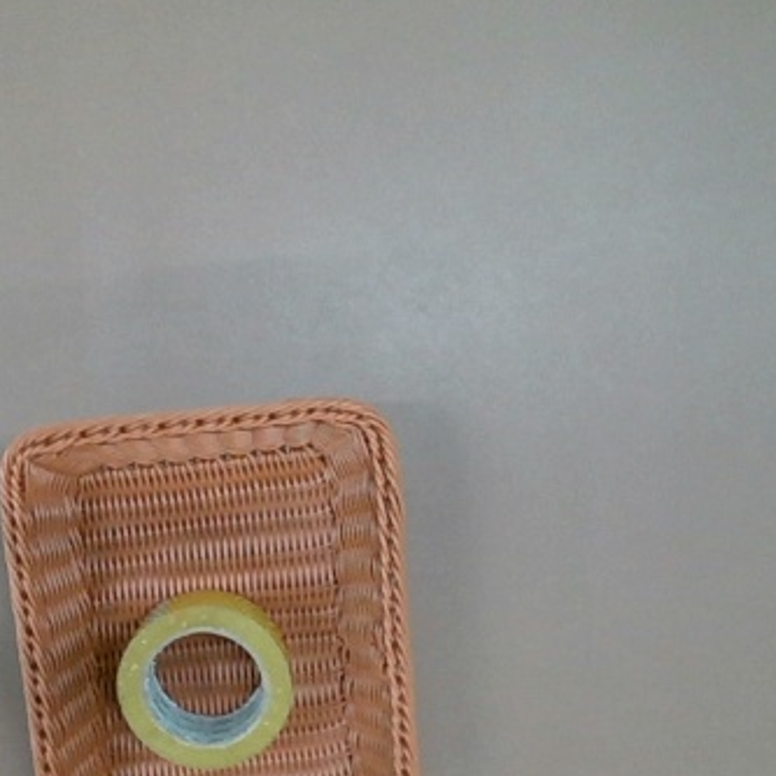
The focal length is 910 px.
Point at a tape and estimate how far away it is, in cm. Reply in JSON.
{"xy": [196, 739], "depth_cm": 59.8}
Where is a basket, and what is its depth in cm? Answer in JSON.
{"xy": [269, 504], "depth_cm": 60.7}
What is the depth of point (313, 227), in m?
0.59
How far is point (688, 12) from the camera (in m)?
0.57
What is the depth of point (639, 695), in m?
0.63
